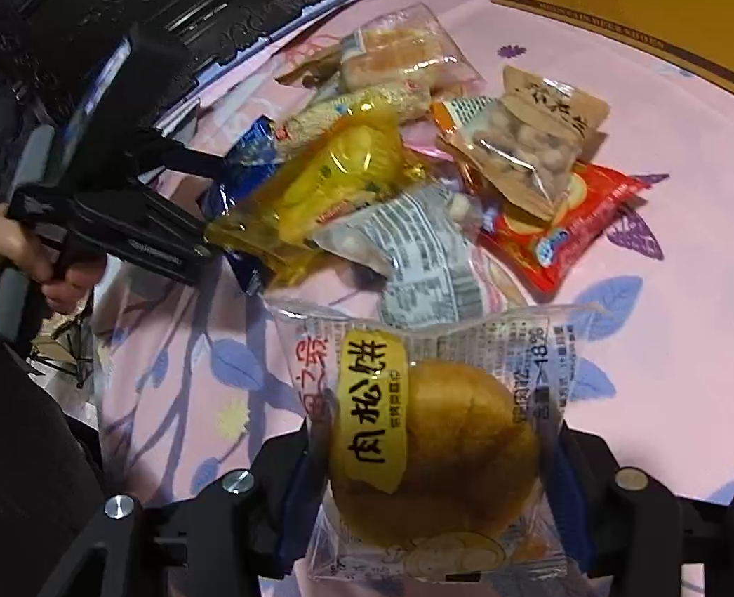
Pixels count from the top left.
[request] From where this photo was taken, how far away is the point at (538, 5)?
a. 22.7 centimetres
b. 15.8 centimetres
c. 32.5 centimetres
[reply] c.
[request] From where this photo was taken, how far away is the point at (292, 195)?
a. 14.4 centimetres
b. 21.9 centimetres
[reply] b.
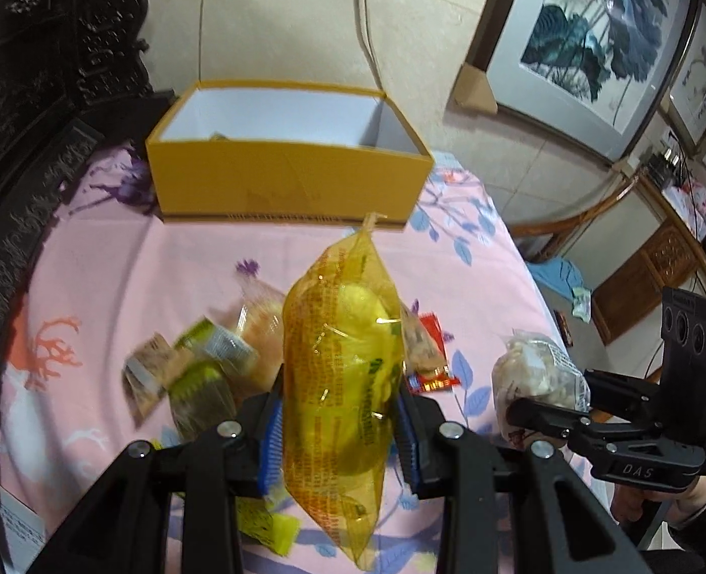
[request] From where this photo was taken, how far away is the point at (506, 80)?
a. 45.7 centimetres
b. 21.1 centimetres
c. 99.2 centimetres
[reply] a.
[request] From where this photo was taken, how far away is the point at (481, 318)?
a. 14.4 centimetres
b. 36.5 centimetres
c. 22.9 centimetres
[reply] b.
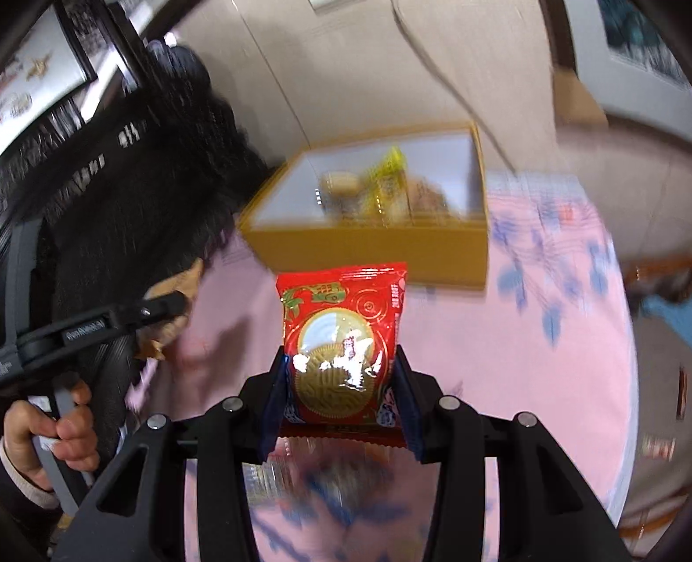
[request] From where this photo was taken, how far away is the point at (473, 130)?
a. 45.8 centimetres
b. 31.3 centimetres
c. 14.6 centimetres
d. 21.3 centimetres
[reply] b.
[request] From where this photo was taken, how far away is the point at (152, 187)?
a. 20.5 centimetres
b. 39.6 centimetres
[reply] b.
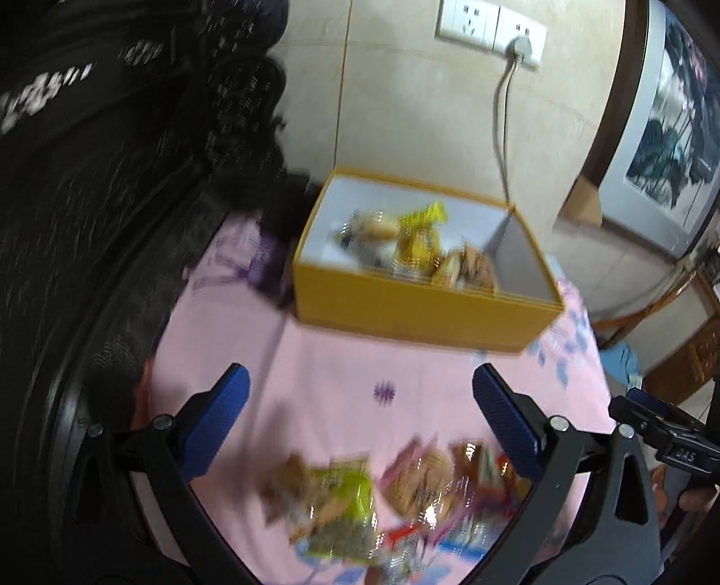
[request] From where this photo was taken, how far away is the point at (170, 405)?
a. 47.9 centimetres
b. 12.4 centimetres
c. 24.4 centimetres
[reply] c.
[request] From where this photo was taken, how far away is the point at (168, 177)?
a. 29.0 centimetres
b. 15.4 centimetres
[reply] a.
